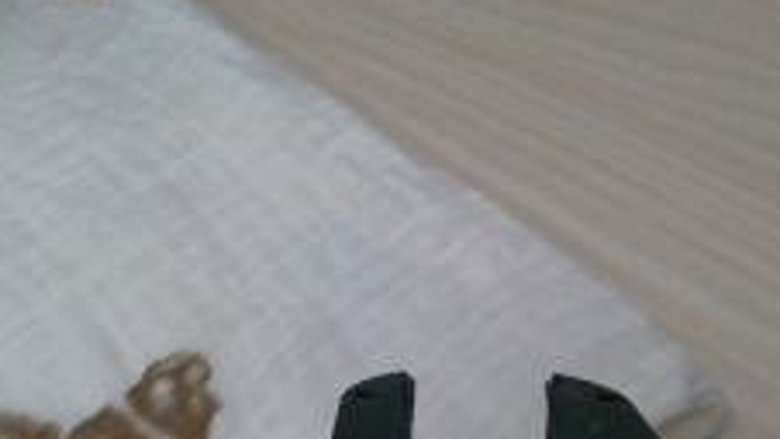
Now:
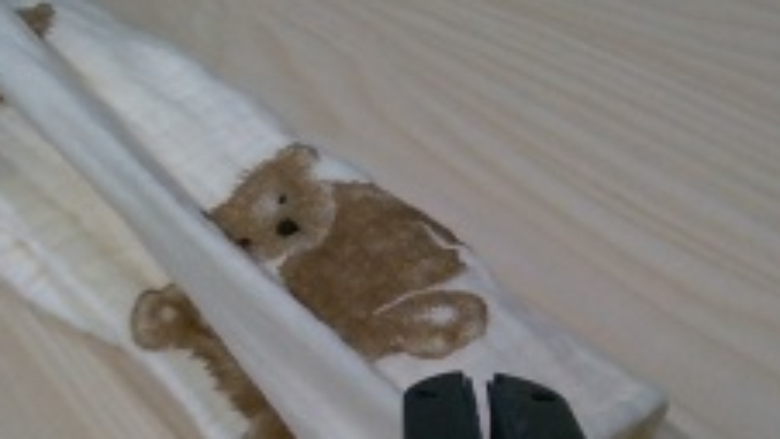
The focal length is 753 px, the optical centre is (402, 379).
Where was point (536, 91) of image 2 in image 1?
[494, 151]
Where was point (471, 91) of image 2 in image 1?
[424, 151]
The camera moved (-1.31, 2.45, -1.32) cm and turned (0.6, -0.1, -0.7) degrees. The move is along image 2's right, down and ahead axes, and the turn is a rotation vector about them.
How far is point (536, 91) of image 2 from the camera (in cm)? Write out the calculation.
Match in image 1: (494, 151)
Lens distortion: small
With the camera's turn undone = (494, 151) rotated by (-0.6, 0.1, 0.7) degrees = (498, 161)
Disparity in y = 161 - 91 = 70 px
Pixels from centre = 161 - 379 = -218 px
Depth = (focal length * move down - pixels from centre * move ahead) / disparity = (753 * 2.45 - (-218) * (-1.32)) / 70 = (1844.85 - 287.76) / 70 = 1557.09 / 70 = 22.2 cm
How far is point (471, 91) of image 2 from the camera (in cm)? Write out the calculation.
Match in image 1: (424, 151)
Lens distortion: small
With the camera's turn undone = (424, 151) rotated by (-0.6, 0.1, 0.7) degrees = (428, 160)
Disparity in y = 160 - 91 = 69 px
Pixels from centre = 160 - 379 = -219 px
Depth = (focal length * move down - pixels from centre * move ahead) / disparity = (753 * 2.45 - (-219) * (-1.32)) / 69 = (1844.85 - 289.08) / 69 = 1555.77 / 69 = 22.5 cm
